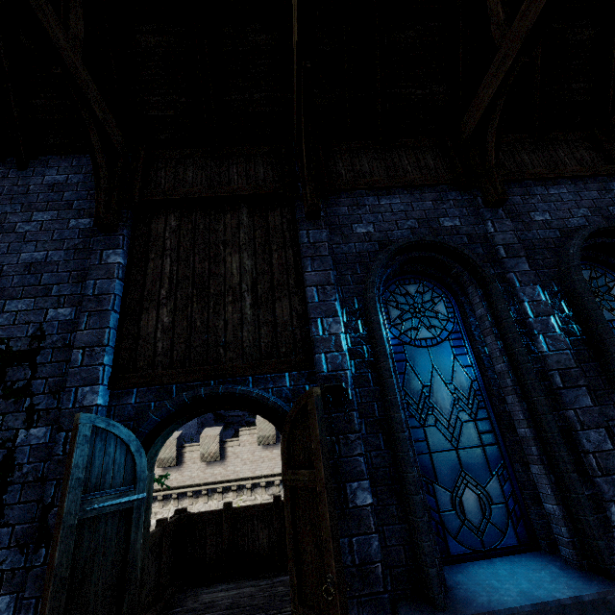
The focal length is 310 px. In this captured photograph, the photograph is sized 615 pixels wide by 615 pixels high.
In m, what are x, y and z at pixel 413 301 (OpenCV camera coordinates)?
(1.66, -0.10, 4.81)

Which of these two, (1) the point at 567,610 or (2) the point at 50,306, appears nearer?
(1) the point at 567,610

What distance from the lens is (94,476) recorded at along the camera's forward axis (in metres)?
3.02

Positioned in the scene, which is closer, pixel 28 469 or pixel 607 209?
pixel 28 469

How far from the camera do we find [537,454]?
356 centimetres

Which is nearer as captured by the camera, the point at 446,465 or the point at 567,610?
the point at 567,610

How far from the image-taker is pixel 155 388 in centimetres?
384

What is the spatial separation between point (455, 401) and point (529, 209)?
11.5 feet

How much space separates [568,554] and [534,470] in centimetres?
79

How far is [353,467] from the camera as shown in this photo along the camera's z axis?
3420 millimetres

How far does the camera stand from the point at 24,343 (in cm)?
390

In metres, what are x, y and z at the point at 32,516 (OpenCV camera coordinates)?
(-2.85, 2.16, 3.18)

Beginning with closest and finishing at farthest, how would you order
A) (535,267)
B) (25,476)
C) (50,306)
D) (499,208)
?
(25,476) → (50,306) → (535,267) → (499,208)

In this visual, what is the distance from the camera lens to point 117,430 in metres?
3.29

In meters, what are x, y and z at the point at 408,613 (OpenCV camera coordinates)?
(0.93, 2.80, 2.81)

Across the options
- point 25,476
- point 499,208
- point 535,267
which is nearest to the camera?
point 25,476

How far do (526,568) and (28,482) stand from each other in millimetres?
5395

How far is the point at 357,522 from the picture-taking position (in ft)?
10.5

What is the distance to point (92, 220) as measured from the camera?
4.71m

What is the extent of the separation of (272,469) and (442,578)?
21.0m

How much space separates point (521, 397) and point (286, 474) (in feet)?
9.84

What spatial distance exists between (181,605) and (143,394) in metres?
3.89

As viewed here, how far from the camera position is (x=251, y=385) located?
3.90 meters
